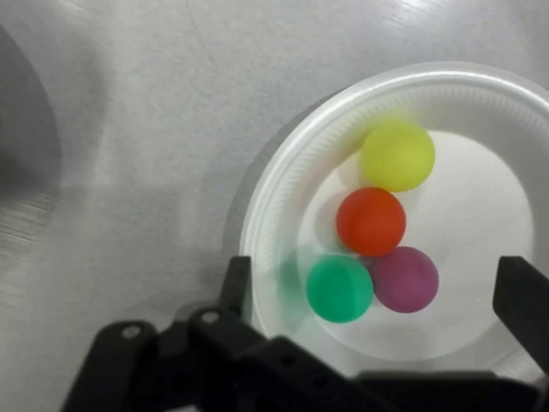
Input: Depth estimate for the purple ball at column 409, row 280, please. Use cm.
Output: Roughly 25.5 centimetres from the viewpoint.
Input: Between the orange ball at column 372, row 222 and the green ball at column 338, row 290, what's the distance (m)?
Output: About 0.043 metres.
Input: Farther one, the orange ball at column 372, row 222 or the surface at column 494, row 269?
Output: The surface at column 494, row 269 is deeper.
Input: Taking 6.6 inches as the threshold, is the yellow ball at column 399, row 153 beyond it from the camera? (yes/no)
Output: Yes.
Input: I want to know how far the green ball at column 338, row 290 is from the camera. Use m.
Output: Depth: 0.255 metres.
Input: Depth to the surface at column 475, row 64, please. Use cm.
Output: Looks like 23.9 centimetres.
